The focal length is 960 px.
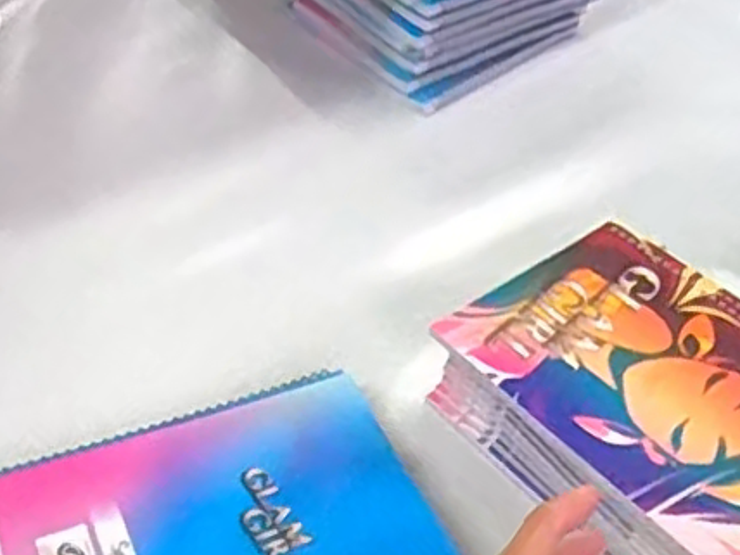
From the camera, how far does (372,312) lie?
2.048 ft

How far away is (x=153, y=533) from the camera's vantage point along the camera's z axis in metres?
0.447

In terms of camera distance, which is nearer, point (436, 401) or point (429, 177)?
point (436, 401)

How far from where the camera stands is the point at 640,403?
474 mm

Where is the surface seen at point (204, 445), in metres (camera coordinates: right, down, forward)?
(-0.085, 0.087, 0.490)

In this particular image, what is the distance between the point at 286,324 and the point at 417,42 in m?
0.267

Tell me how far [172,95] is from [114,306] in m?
0.237

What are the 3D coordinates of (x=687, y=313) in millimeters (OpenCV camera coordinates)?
(171, 20, 522)

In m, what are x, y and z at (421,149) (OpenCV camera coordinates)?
(0.038, -0.095, 0.739)

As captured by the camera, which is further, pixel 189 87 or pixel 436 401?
pixel 189 87

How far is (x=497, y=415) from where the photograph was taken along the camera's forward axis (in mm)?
534

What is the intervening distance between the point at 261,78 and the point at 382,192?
0.613 ft

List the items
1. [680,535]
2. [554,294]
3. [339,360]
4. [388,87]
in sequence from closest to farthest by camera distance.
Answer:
[680,535] → [554,294] → [339,360] → [388,87]

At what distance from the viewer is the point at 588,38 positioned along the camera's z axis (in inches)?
34.32

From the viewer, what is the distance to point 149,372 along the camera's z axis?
0.584 metres

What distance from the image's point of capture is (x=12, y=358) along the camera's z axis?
58.0cm

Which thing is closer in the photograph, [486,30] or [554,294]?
[554,294]

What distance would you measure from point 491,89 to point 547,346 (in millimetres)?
365

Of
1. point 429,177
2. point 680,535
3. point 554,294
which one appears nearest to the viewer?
point 680,535

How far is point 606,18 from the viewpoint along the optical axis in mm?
903

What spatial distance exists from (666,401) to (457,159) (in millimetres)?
307

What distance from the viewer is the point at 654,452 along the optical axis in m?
0.453

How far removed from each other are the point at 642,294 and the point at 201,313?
0.270 m
